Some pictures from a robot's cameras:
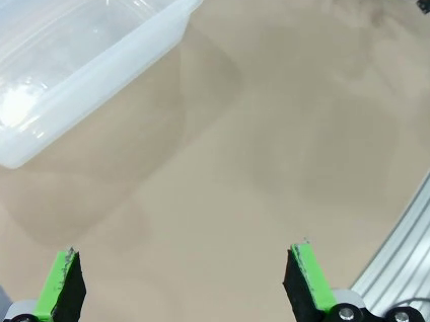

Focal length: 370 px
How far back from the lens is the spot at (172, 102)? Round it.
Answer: about 0.45 m
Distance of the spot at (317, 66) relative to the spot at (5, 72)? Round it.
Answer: about 0.43 m
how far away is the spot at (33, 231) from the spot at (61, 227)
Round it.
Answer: about 0.03 m
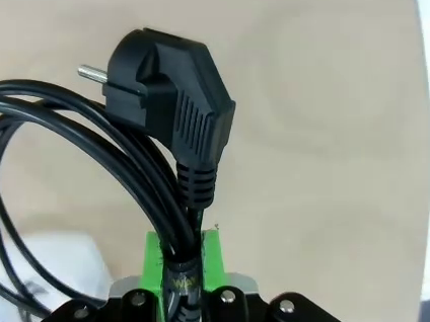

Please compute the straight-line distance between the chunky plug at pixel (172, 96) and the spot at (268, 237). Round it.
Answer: about 0.30 m
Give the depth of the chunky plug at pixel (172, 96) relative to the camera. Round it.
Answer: about 0.11 m
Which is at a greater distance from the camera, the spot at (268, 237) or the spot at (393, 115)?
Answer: the spot at (268, 237)
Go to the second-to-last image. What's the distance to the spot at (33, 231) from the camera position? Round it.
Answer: about 0.37 m
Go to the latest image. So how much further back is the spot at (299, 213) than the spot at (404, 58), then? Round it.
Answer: about 0.06 m
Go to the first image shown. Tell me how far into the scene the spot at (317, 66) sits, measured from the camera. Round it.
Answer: about 0.51 m
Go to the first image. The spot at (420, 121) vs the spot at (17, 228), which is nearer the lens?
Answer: the spot at (17, 228)
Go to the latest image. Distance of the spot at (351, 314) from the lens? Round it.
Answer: about 0.41 m
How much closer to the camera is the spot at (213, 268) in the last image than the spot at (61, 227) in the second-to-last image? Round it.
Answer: 0.26 m
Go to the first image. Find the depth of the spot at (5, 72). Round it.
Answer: about 0.42 m
